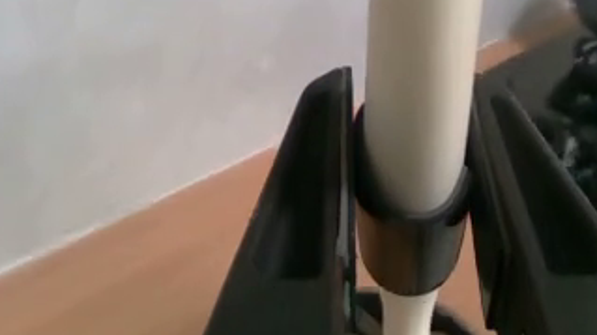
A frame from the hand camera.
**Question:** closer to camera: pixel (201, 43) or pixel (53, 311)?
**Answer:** Pixel (53, 311) is closest.

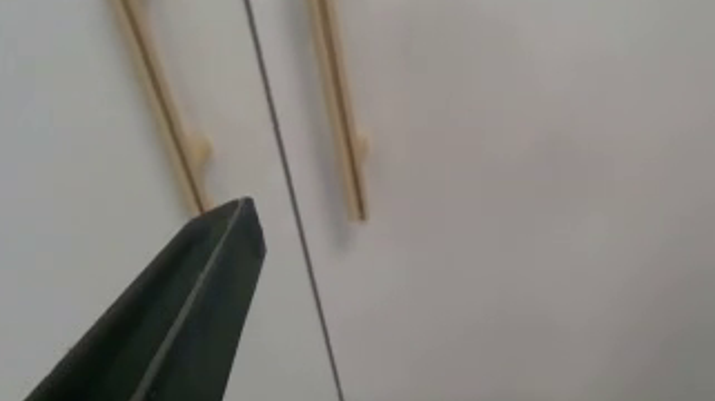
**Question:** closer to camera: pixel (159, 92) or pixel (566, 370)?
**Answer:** Pixel (159, 92) is closest.

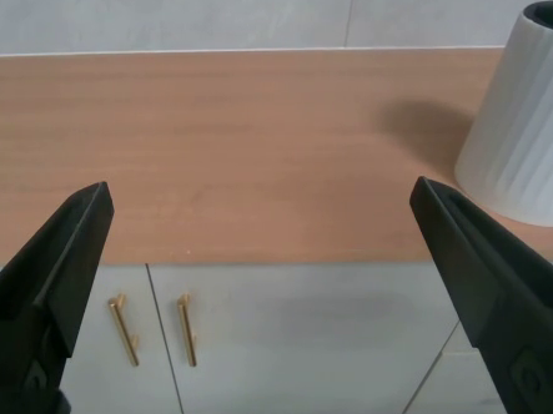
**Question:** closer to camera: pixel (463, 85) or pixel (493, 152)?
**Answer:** Pixel (493, 152) is closest.

